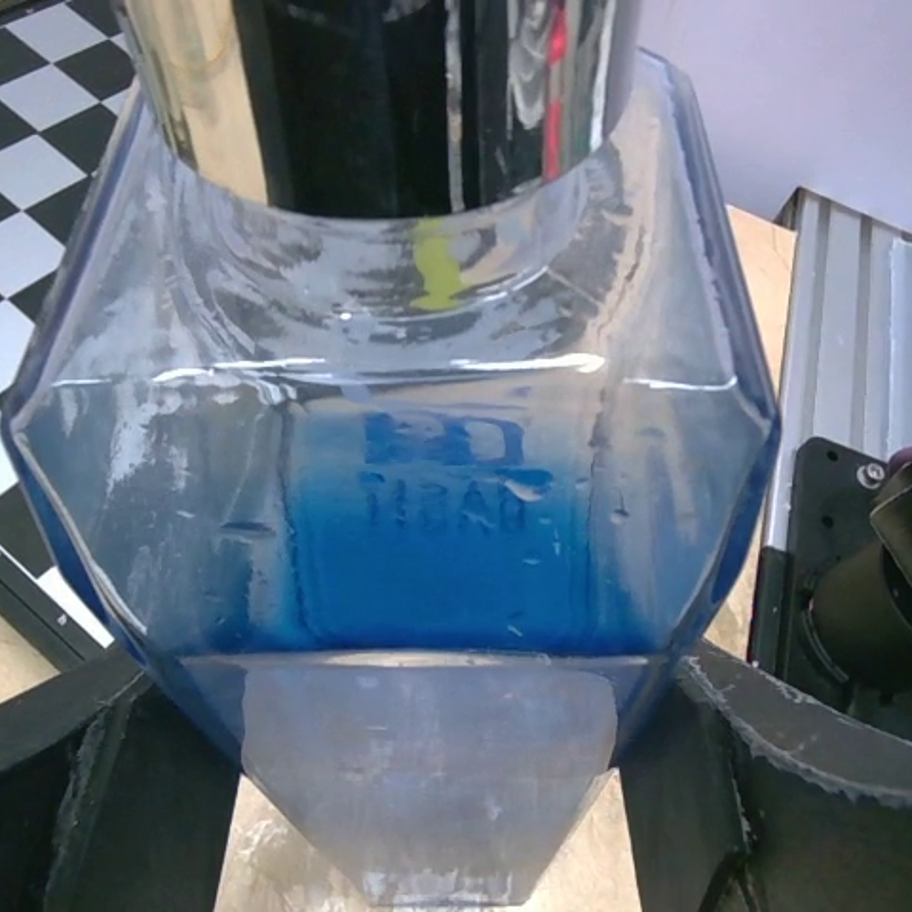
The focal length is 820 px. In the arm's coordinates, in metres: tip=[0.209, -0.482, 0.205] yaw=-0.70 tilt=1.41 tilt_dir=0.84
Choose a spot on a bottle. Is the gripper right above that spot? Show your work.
Bottle: at (392, 413)
Where the gripper would land: (430, 597)
Error right in the image ≈ -0.017 m
Error up in the image ≈ -0.023 m (as if seen from straight overhead; perspective puts the point's pixel above the landing spot)
Image right, in the arm's axes = (cos(yaw), sin(yaw)) = (cos(-0.70), sin(-0.70)) = (0.765, -0.644)
Image up, in the arm's axes = (-sin(yaw), cos(yaw)) = (0.644, 0.765)
Move = error right × image right + error up × image up = -0.017 × (0.765, -0.644) + (-0.023) × (0.644, 0.765) = (-0.028, -0.007) m
Target = tip + move = (0.209, -0.482) + (-0.028, -0.007) = (0.181, -0.489) m
Distance to move = √((-0.028)² + (-0.007)²) = 0.029 m
Lined up (within 0.02 m)? 0.029 ≥ 0.02, so no
